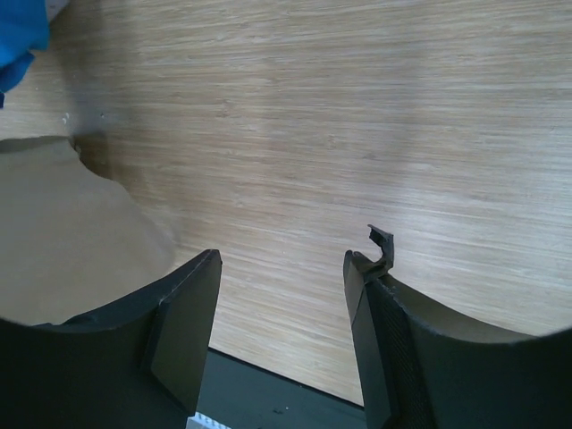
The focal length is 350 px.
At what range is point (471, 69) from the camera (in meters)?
0.227

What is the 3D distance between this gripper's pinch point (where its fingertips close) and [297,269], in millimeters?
188

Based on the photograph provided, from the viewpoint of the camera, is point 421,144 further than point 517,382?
Yes

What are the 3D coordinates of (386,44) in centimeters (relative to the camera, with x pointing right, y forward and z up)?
(7.0, 24.6, 12.0)

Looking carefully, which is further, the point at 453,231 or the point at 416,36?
the point at 453,231

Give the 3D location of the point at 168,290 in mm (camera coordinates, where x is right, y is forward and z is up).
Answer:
(-33, 96, -21)

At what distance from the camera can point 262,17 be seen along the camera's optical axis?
28.2cm

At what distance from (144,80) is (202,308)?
31.5 cm

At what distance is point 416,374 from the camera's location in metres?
0.069

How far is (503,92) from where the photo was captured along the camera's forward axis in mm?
223

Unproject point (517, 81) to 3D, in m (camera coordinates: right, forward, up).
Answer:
(0.145, 0.218, 0.083)

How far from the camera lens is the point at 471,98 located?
0.232 metres

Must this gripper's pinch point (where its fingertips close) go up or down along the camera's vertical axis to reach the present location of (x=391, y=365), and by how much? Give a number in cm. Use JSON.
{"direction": "down", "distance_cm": 2.0}

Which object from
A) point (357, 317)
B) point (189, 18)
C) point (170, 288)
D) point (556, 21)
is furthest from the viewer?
point (189, 18)

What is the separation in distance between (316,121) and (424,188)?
10.0cm

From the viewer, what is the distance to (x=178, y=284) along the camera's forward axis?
0.326ft

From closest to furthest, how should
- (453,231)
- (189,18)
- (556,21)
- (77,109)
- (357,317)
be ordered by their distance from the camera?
(357,317) → (556,21) → (453,231) → (189,18) → (77,109)

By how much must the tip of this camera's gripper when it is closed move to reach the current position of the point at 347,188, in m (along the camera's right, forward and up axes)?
(0.052, 0.139, 0.039)

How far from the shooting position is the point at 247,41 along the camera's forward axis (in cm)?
29.3

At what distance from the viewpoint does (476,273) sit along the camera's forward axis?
0.855ft

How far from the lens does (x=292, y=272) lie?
1.105 ft

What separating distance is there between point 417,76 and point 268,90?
12.0 cm

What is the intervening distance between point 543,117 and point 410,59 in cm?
9.2

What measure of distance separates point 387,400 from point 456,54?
22.5 centimetres

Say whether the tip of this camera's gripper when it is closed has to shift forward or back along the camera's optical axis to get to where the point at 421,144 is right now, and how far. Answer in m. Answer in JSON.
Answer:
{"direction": "forward", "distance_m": 0.105}

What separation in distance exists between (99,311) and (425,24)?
25.3cm
